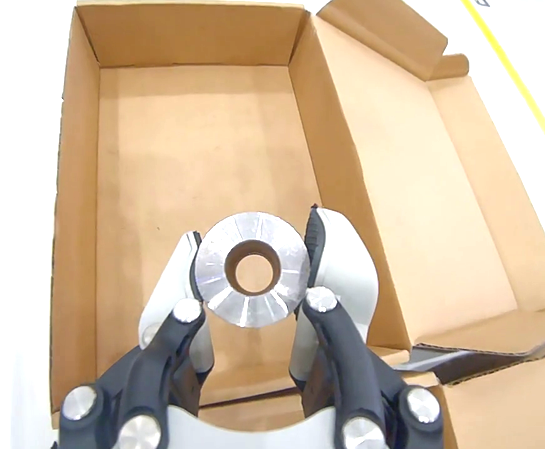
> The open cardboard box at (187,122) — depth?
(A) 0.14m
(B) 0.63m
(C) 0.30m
(C)
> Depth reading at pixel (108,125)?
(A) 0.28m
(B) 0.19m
(A)
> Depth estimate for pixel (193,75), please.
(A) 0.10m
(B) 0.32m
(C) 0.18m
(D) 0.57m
(B)
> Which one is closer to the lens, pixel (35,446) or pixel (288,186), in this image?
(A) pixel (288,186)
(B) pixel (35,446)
(B)
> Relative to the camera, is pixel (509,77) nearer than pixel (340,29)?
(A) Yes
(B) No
(B)
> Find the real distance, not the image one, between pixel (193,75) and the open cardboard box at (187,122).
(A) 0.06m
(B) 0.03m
(A)
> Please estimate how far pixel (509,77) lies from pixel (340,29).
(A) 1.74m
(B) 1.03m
(A)
